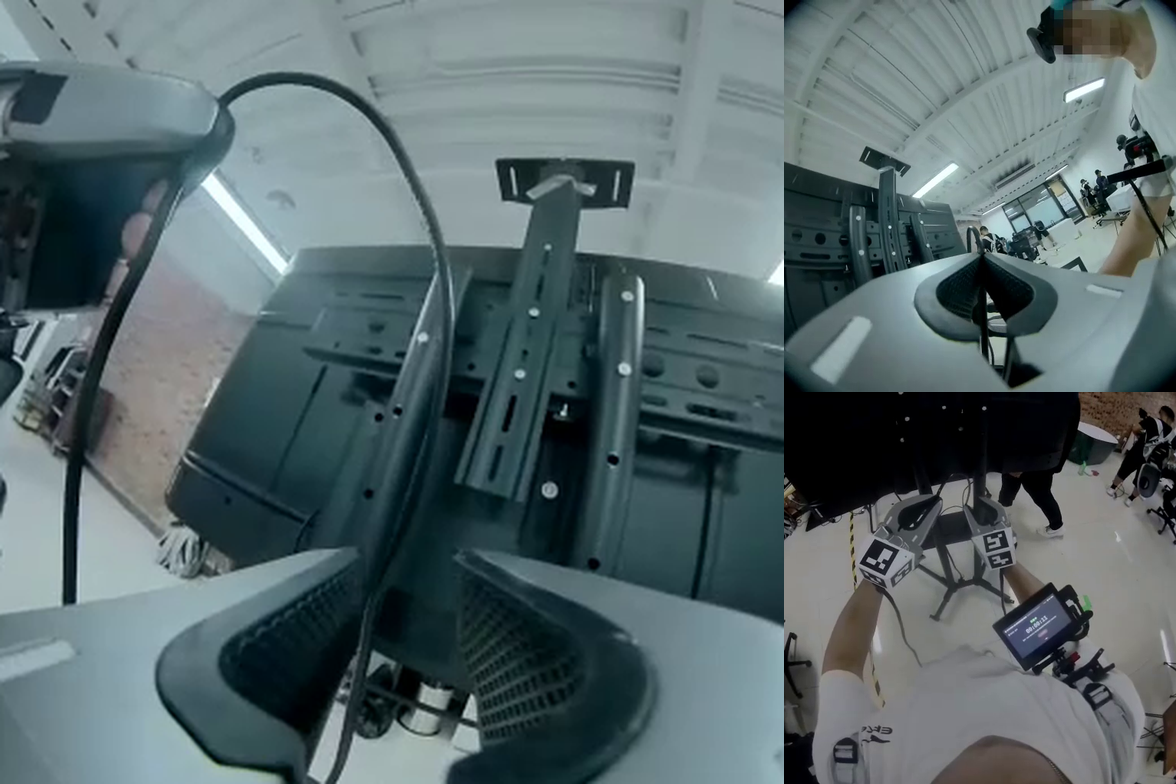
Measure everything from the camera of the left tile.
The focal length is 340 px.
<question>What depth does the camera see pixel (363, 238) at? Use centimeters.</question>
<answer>The camera is 220cm from pixel (363, 238).</answer>
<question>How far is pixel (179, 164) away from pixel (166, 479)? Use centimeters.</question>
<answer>~371cm</answer>
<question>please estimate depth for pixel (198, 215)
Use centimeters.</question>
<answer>Looks like 266cm.</answer>
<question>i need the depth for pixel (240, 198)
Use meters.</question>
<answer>The depth is 1.89m.</answer>
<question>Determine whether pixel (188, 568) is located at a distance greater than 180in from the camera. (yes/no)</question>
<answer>No.</answer>
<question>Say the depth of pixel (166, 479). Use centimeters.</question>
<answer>That's 297cm.</answer>
